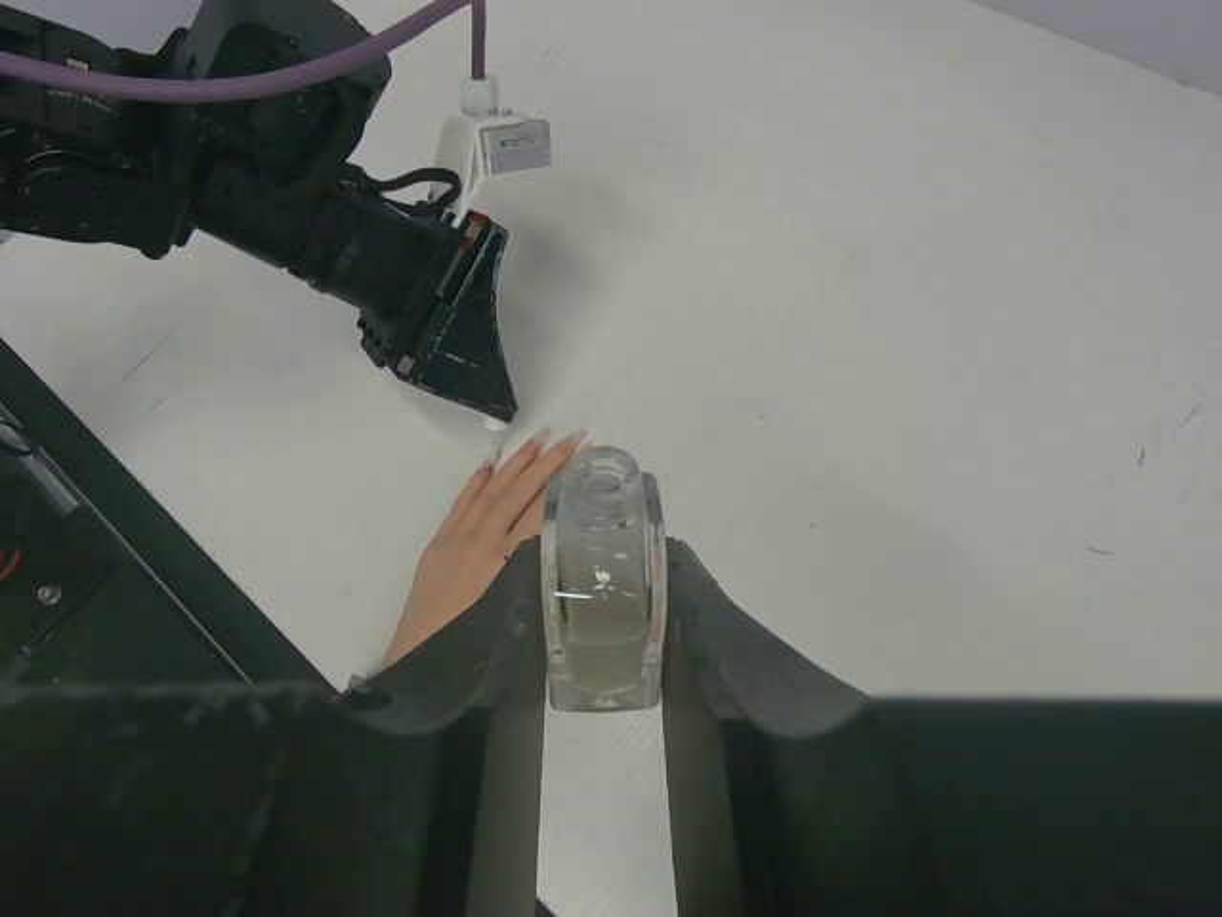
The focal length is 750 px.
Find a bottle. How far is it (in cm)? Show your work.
Position in the image: (604, 535)
Opposite edges: (604, 447), (604, 709)
Size in the image = 709 − 447 = 262 px
True size ≈ 4.4 cm
Distance from the camera = focal length × true size ÷ size in the image = 750 × 4.4 ÷ 262 = 12.6 cm
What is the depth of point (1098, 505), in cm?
43.3
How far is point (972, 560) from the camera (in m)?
0.430
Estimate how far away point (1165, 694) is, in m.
0.392
